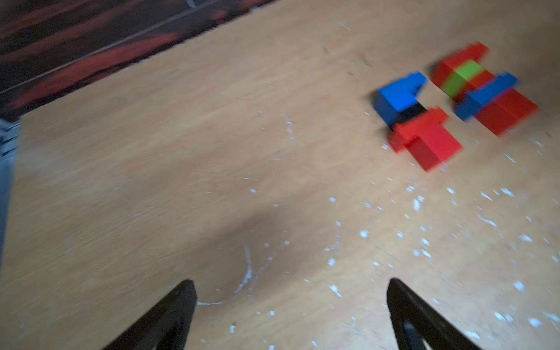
Query: Tell me the up/down offset of the separate blue brick @ x=481, y=97 relative to the end effector's line of sight in the wrist image. I need it in mm. Leave out the unit. Positive means up.
Result: 60
Query: Sideways adjustment for the separate blue brick @ x=481, y=97, in mm? Leave out the unit. Use signs: + is right.
Result: 245
